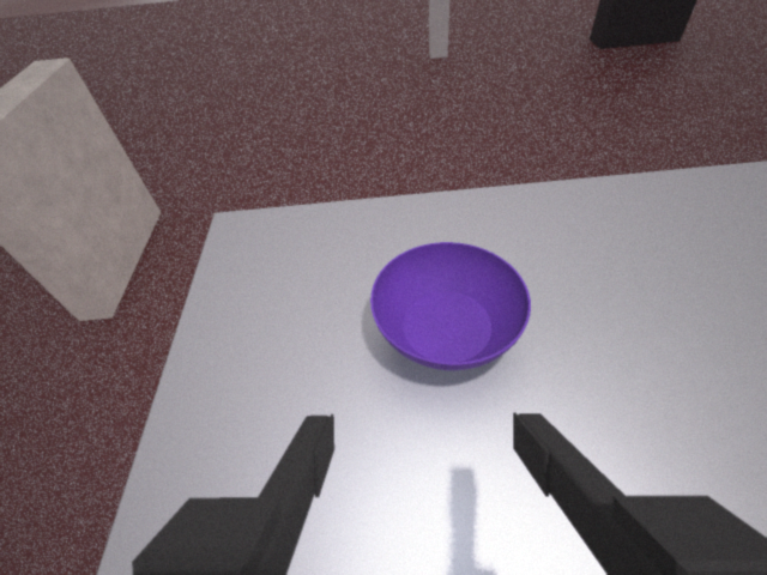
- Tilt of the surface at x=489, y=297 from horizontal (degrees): 48
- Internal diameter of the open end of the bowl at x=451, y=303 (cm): 9.3
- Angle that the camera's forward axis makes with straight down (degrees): 41
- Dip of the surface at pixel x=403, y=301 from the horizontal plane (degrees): 46
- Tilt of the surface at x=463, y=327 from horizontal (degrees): 0
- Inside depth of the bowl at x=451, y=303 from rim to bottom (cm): 3.0
